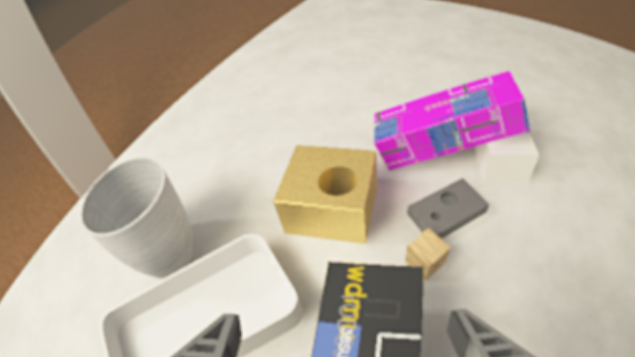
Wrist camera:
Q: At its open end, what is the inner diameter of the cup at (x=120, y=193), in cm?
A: 9.1 cm.
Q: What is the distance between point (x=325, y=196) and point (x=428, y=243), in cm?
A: 10.2 cm.
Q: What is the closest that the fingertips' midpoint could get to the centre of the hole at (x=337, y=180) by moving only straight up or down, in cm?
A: 19.1 cm.
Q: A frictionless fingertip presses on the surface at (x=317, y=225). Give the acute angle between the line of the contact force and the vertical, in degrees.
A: 90 deg.
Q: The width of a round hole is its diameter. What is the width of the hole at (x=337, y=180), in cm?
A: 3.8 cm.
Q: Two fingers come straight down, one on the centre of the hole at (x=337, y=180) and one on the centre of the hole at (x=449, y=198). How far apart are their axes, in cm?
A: 11.2 cm.
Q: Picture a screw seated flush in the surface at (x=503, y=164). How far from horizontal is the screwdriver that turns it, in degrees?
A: 0 deg.
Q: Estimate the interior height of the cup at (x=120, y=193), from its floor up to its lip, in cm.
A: 10.0 cm.
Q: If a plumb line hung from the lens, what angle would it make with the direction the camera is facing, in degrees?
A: 44 deg.
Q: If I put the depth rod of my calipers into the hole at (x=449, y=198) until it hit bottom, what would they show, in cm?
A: 0.7 cm.
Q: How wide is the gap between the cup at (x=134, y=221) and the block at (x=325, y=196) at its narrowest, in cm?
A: 8.9 cm.
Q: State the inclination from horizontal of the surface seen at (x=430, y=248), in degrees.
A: 0 deg.
